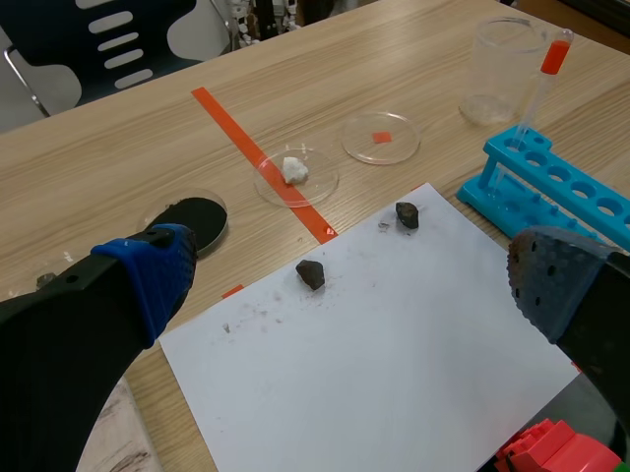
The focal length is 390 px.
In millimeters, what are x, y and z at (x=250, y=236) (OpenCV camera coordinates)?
(-66, -7, 377)

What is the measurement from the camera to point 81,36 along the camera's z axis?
0.945 metres

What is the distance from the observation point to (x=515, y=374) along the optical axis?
0.945ft

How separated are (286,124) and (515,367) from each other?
36.1cm

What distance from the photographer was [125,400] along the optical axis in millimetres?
272

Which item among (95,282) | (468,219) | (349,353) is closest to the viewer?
(95,282)

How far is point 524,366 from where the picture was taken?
291 mm

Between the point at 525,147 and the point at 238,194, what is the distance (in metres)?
0.277

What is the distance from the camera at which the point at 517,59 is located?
1.338ft

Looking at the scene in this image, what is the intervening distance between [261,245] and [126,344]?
0.934 ft

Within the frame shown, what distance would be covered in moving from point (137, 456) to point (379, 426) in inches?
6.41

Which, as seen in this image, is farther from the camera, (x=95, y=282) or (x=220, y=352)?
(x=220, y=352)

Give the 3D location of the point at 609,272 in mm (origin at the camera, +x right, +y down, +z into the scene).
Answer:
(57, 6, 75)

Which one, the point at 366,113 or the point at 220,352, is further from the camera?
the point at 366,113

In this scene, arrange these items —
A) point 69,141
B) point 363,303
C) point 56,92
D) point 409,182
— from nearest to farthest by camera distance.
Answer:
point 363,303 → point 409,182 → point 69,141 → point 56,92

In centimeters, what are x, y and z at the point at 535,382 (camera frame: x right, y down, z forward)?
(16.0, 10.3, 28.4)

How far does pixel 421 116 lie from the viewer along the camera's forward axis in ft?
1.582

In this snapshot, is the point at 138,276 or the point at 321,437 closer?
the point at 138,276

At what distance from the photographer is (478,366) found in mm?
293

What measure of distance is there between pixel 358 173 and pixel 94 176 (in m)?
0.300

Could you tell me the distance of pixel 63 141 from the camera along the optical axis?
479 mm

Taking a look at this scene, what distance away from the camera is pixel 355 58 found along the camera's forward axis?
572 millimetres

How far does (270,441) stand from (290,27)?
1.883m
